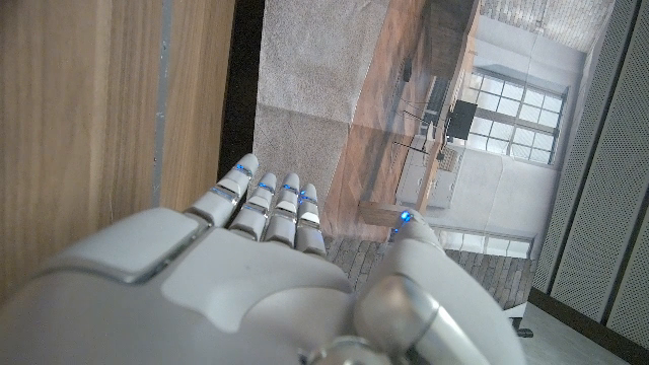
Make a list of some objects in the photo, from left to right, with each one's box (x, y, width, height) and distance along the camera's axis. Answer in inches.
1. brown wooden panel: [160, 0, 75, 210], 12.0 in
2. brown wooden panel: [320, 0, 115, 241], 19.8 in

